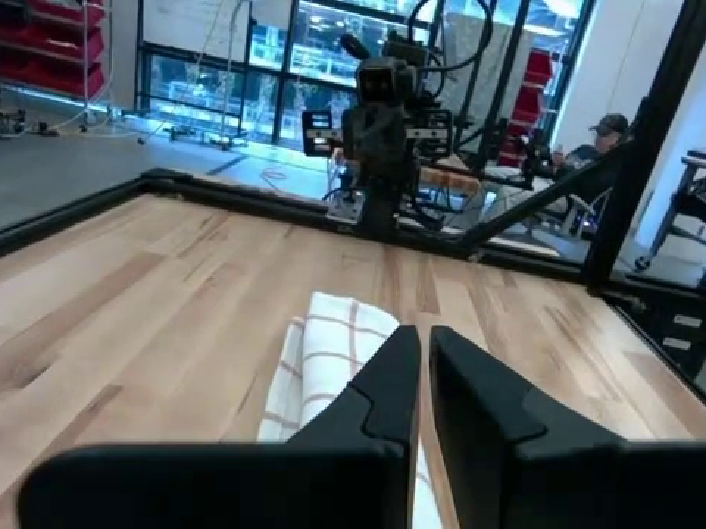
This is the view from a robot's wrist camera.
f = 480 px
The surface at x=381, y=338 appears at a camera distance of 0.429 metres.
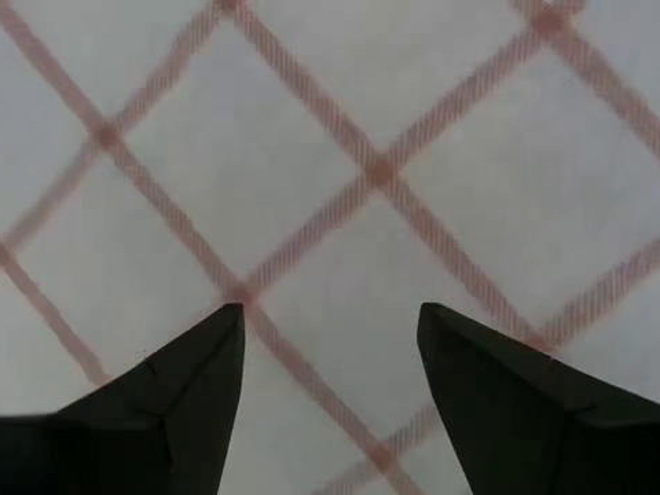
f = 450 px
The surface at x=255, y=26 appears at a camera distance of 0.137 metres.
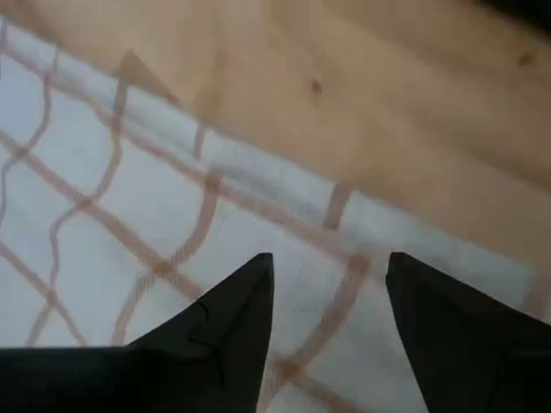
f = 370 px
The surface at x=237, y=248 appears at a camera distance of 0.157 metres.
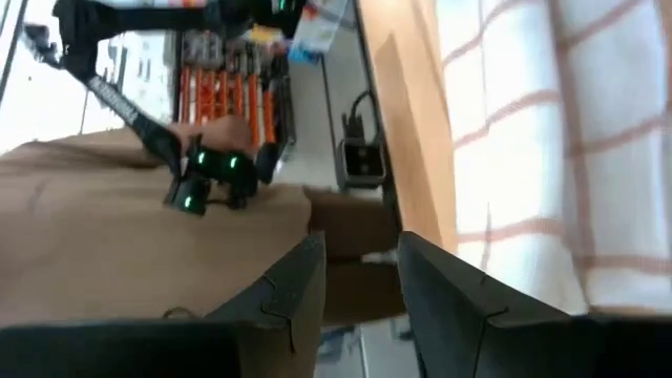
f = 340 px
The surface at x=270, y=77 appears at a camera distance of 3.268 metres.
